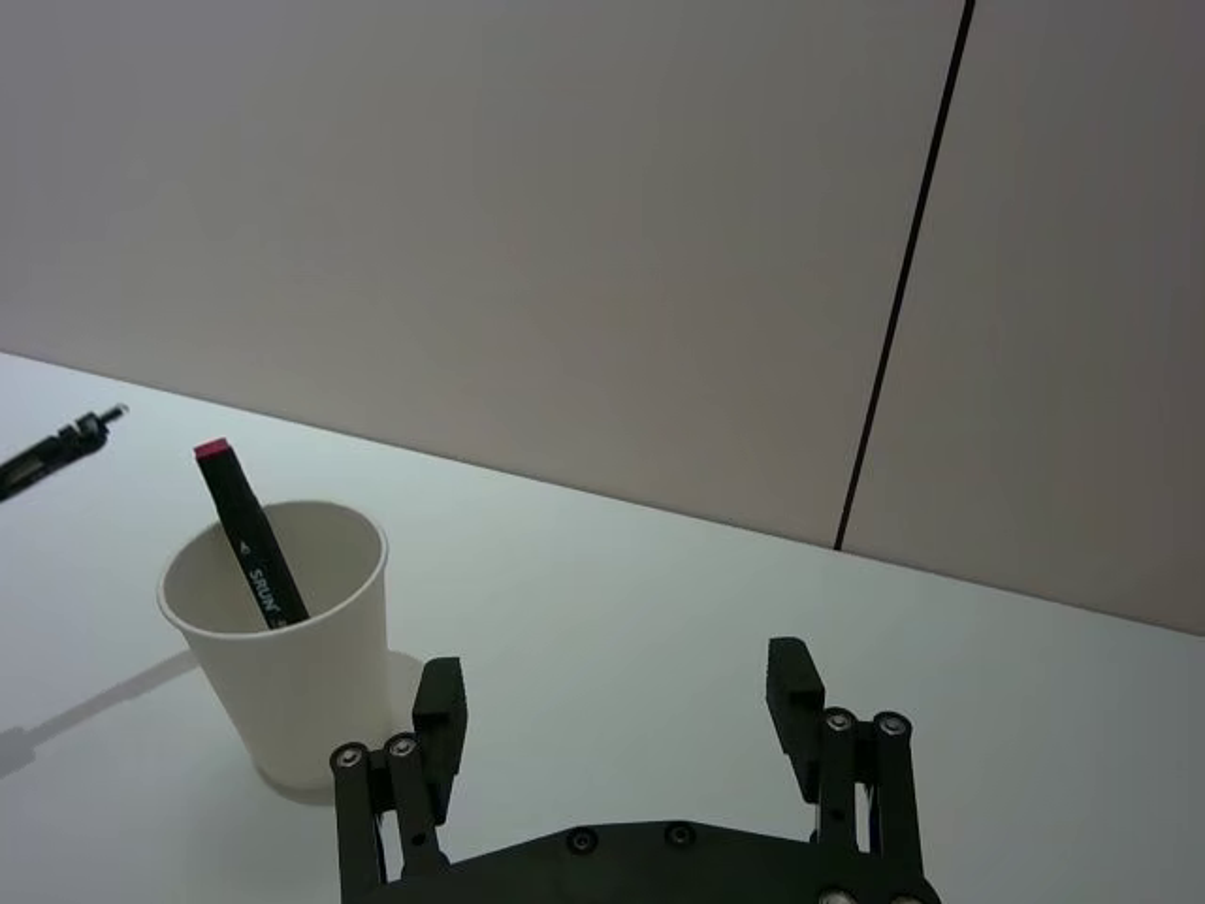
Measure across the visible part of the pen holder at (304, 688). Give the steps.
Actual span ≈ 7.5 cm
Opposite edges: (215, 688), (382, 586)
Span in pixels = √((382 - 215)² + (688 - 586)²) = 196 px
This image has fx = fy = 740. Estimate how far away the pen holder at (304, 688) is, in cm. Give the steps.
Depth = focal length × actual span / span in pixels = 740 × 7.5 / 196 = 28.3 cm
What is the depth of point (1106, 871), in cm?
32.6
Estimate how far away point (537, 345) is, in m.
0.499
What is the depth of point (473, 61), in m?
0.418
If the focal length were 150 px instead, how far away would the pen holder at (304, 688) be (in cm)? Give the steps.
Depth = focal length × actual span / span in pixels = 150 × 7.5 / 196 = 5.7 cm
